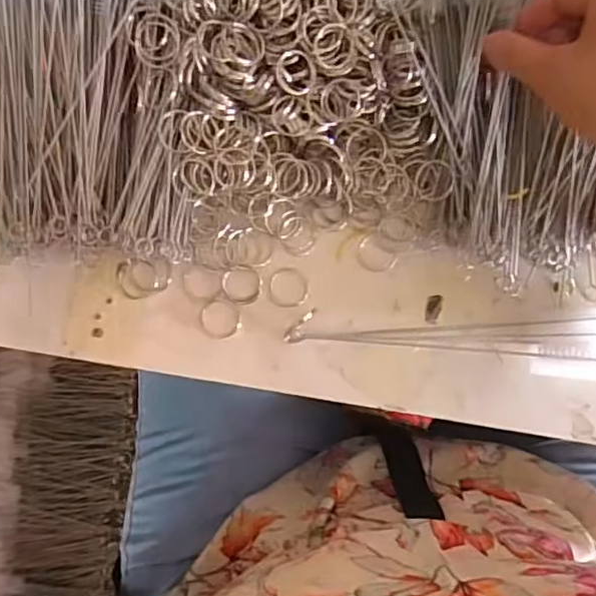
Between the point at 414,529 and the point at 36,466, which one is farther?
the point at 36,466

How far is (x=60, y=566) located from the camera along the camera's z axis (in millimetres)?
892

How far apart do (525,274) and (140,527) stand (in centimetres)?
32.1

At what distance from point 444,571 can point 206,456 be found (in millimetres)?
210

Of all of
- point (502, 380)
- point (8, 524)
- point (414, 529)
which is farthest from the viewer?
point (8, 524)

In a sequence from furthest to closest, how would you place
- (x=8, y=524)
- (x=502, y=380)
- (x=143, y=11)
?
(x=8, y=524) > (x=502, y=380) > (x=143, y=11)

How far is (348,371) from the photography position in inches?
15.04

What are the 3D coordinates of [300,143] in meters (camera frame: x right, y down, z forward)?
(0.001, -0.094, 0.369)

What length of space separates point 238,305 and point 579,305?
8.46 inches

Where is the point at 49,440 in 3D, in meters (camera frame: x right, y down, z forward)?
(-0.361, 0.206, 0.883)

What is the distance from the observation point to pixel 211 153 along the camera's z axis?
1.178 ft

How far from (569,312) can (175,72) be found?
0.281 meters

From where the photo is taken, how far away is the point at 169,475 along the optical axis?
43.5 cm

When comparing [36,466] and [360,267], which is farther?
[36,466]

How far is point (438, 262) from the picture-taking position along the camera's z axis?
0.390 m

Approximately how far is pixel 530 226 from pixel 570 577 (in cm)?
20.2

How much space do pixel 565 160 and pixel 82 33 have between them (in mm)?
293

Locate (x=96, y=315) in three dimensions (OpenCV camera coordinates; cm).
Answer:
(-12.4, 1.0, 37.4)

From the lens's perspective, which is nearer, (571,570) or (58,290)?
(571,570)

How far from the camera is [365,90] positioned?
0.364 meters

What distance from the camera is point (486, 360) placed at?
0.386 meters

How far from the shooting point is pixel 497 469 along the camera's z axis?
0.426 m

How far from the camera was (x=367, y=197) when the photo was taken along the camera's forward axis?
38.2 centimetres
